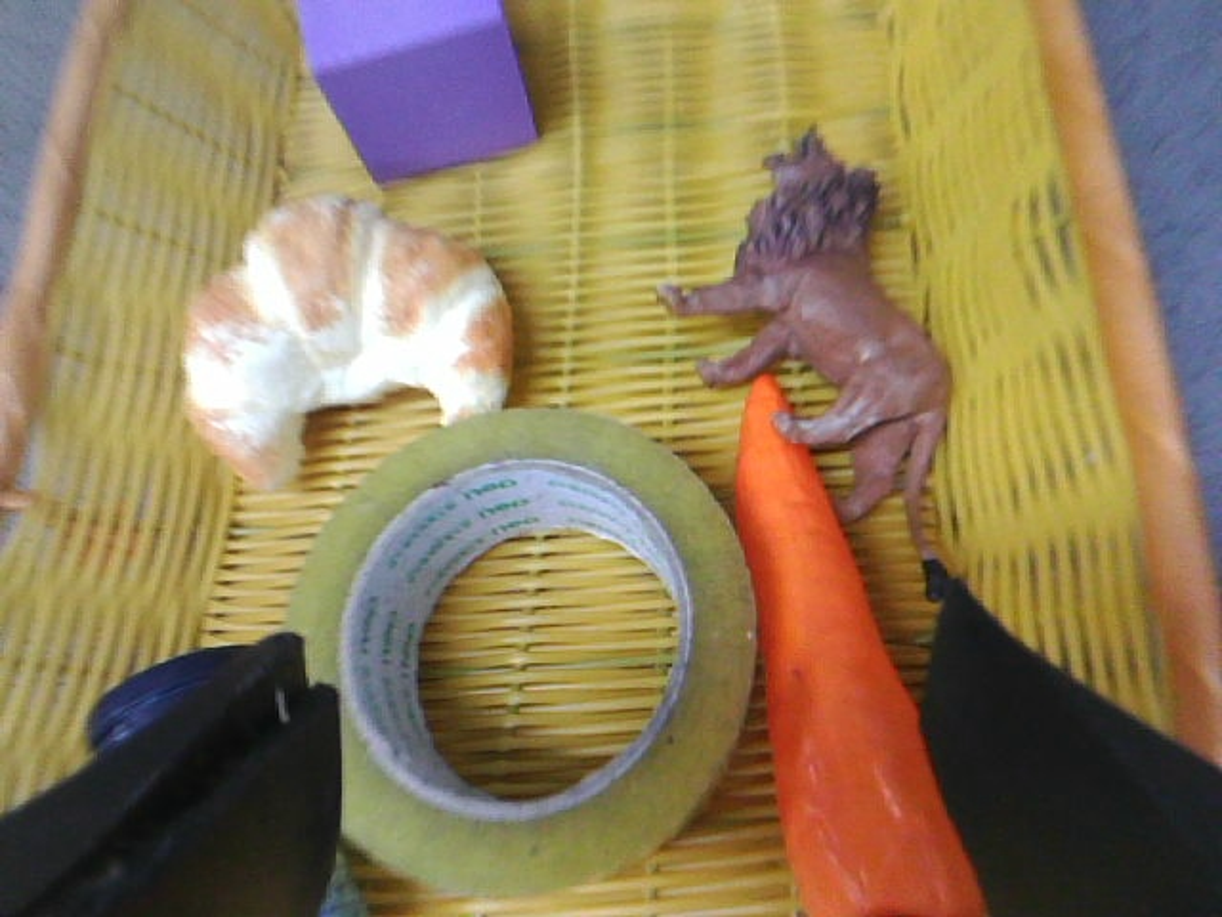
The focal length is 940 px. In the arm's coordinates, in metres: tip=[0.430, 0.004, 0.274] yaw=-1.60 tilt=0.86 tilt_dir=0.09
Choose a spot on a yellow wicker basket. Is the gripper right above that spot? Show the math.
Yellow wicker basket: at (193, 119)
Going straight down, the gripper lands at: (693, 799)
Gap right in the image ~ -0.151 m
Gap up in the image ~ 0.215 m
Image right, in the arm's axes = (cos(yaw), sin(yaw)) = (cos(-1.60), sin(-1.60)) = (-0.029, -1.000)
Image up, in the arm's axes = (-sin(yaw), cos(yaw)) = (1.000, -0.029)
Move = gap right * image right + gap up * image up = -0.151 * (-0.029, -1.000) + 0.215 * (1.000, -0.029) = (0.219, 0.145) m
Goal = tip + move = (0.430, 0.004) + (0.219, 0.145) = (0.649, 0.149) m
Distance to move = sqrt(0.219**2 + 0.145**2) = 0.263 m
Lined up (within 0.02 m)? 0.263 >= 0.02, so no
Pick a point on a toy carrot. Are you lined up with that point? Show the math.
Toy carrot: at (871, 839)
Going straight down, the gripper lands at: (693, 799)
Gap right in the image ~ 0.036 m
Gap up in the image ~ -0.008 m
Image right, in the arm's axes = (cos(yaw), sin(yaw)) = (cos(-1.60), sin(-1.60)) = (-0.029, -1.000)
Image up, in the arm's axes = (-sin(yaw), cos(yaw)) = (1.000, -0.029)
Move = gap right * image right + gap up * image up = 0.036 * (-0.029, -1.000) + (-0.008) * (1.000, -0.029) = (-0.009, -0.036) m
Goal = tip + move = (0.430, 0.004) + (-0.009, -0.036) = (0.421, -0.032) m
Distance to move = sqrt((-0.009)**2 + (-0.036)**2) = 0.037 m
Lined up (within 0.02 m)? 0.037 >= 0.02, so no
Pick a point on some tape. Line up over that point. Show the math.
Tape: at (489, 478)
Going straight down, the gripper lands at: (693, 799)
Gap right in the image ~ -0.047 m
Gap up in the image ~ 0.078 m
Image right, in the arm's axes = (cos(yaw), sin(yaw)) = (cos(-1.60), sin(-1.60)) = (-0.029, -1.000)
Image up, in the arm's axes = (-sin(yaw), cos(yaw)) = (1.000, -0.029)
Move = gap right * image right + gap up * image up = -0.047 * (-0.029, -1.000) + 0.078 * (1.000, -0.029) = (0.079, 0.045) m
Goal = tip + move = (0.430, 0.004) + (0.079, 0.045) = (0.509, 0.049) m
Distance to move = sqrt(0.079**2 + 0.045**2) = 0.091 m
Already lined up (within 0.02 m)? 0.091 >= 0.02, so no
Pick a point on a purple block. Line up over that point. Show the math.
Purple block: at (422, 85)
Going straight down, the gripper lands at: (693, 799)
Gap right in the image ~ -0.069 m
Gap up in the image ~ 0.205 m
Image right, in the arm's axes = (cos(yaw), sin(yaw)) = (cos(-1.60), sin(-1.60)) = (-0.029, -1.000)
Image up, in the arm's axes = (-sin(yaw), cos(yaw)) = (1.000, -0.029)
Move = gap right * image right + gap up * image up = -0.069 * (-0.029, -1.000) + 0.205 * (1.000, -0.029) = (0.207, 0.063) m
Goal = tip + move = (0.430, 0.004) + (0.207, 0.063) = (0.637, 0.067) m
Distance to move = sqrt(0.207**2 + 0.063**2) = 0.216 m
Already lined up (within 0.02 m)? 0.216 >= 0.02, so no
